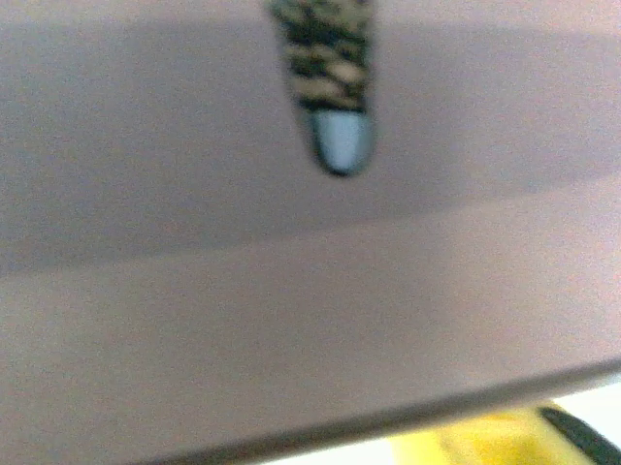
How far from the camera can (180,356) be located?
10.4cm

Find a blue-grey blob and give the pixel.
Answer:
(340, 141)
